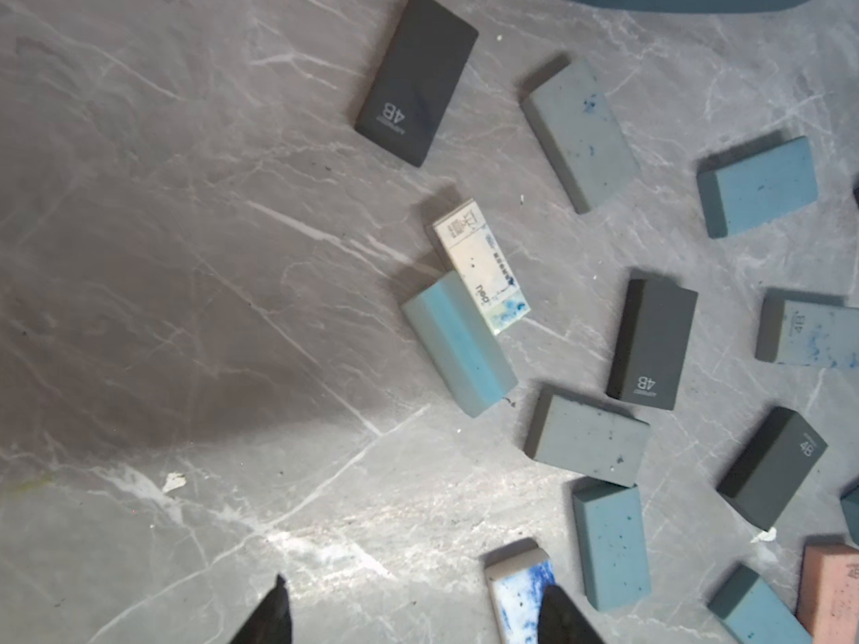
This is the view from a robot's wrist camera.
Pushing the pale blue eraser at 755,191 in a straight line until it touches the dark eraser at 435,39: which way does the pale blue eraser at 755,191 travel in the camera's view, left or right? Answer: left
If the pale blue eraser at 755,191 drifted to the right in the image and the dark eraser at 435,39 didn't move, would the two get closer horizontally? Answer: no
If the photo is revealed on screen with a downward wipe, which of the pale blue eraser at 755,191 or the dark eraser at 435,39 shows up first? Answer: the dark eraser
